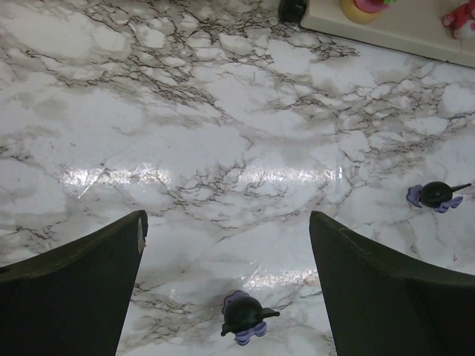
Input: Along the gripper's pointing direction, would the red-pink toy @ 461,18 lie beyond a 700 mm advance? Return a boolean.
Output: False
Input: What lateral offset do the fingertips have to make up to be aligned with the red-pink toy @ 461,18?
Output: Right by 289 mm
